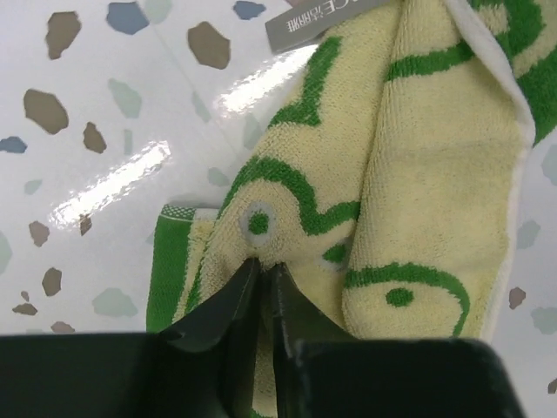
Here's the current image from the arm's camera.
What's the range from the camera to pixel (65, 63)?
1. 225 millimetres
2. 132 millimetres
-> 2
Can you tell me which is farther away, pixel (438, 67) or pixel (130, 294)?
1. pixel (438, 67)
2. pixel (130, 294)
-> 2
Using depth, how far is pixel (251, 96) from pixel (438, 67)?
1. 71 millimetres
2. 39 millimetres
-> 1
